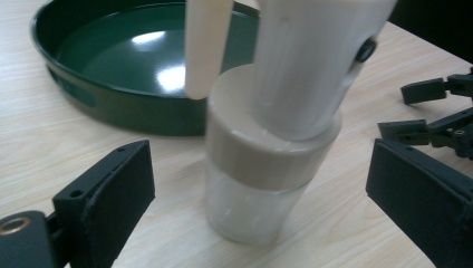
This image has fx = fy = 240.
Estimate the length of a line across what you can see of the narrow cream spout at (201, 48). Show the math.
Physical size ≈ 2.2 cm
Edges: (185, 48), (223, 50)
Size in the image = √((223 - 185)² + (50 - 48)²) = 38 px
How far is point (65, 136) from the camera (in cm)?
20.9
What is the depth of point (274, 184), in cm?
10.7
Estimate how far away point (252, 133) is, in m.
0.095
